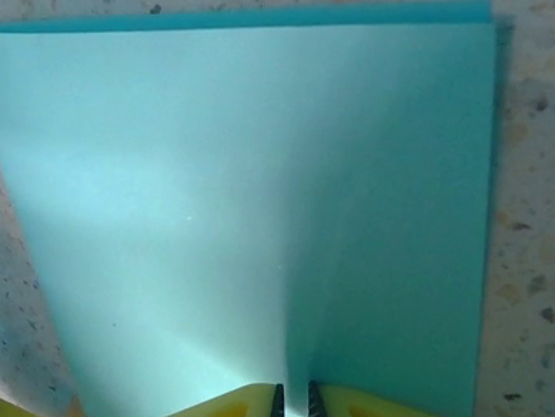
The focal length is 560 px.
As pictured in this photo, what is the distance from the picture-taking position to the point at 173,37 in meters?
0.080

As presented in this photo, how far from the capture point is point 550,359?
0.068 meters

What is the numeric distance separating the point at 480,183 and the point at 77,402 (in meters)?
0.124

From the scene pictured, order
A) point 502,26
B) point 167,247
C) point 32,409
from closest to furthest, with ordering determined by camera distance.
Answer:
point 502,26 → point 167,247 → point 32,409

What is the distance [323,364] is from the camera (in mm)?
90

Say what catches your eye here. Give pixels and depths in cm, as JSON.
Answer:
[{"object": "paper", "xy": [258, 183], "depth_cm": 8.2}]

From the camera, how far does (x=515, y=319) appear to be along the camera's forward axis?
68mm

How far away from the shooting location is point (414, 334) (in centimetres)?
7.8

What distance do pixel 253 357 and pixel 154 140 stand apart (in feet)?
0.135

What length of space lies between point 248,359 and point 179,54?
0.053 meters

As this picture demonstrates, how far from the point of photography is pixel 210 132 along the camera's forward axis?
83mm

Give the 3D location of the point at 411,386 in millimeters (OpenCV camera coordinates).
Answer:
(20, 26, 82)

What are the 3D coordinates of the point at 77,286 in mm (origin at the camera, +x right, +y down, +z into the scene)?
(-43, 17, 122)

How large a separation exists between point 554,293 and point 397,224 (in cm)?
2.0

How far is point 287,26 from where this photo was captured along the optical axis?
2.75 inches

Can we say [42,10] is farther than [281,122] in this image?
Yes

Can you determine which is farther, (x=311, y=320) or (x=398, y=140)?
(x=311, y=320)

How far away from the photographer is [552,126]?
58 mm
